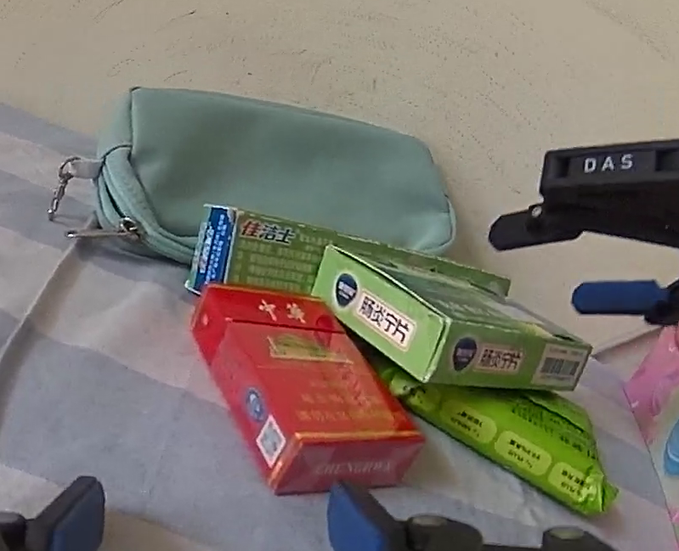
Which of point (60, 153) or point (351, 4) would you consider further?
point (351, 4)

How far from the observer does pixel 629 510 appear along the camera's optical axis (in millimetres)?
290

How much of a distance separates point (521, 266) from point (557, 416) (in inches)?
8.11

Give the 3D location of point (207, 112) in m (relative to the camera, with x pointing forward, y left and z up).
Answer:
(0.312, 0.065, 0.084)

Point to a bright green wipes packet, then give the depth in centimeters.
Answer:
(519, 443), 25.2 centimeters

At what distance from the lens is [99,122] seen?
40.9cm

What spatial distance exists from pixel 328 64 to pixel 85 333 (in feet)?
0.852

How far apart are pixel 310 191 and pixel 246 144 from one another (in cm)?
4.6

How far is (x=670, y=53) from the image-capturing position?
399 millimetres

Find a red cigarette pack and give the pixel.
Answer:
[302, 392]

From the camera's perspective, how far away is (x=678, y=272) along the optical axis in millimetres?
469

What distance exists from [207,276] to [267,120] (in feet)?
0.376

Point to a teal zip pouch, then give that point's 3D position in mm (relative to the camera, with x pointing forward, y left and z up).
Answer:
[273,171], at (336, 34, 56)

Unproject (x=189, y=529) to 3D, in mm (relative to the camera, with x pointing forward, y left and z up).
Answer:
(161, 40, -70)

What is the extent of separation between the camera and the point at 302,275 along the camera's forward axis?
0.279 meters

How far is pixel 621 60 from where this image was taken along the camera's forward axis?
402 mm

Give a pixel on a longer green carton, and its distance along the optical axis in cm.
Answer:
(264, 248), 26.5 cm

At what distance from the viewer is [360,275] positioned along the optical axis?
0.261 metres

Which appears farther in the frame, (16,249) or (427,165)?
(427,165)

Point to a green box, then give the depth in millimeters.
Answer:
(451, 328), 225 millimeters

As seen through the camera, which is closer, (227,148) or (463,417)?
(463,417)

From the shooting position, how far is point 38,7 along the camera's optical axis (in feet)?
1.215
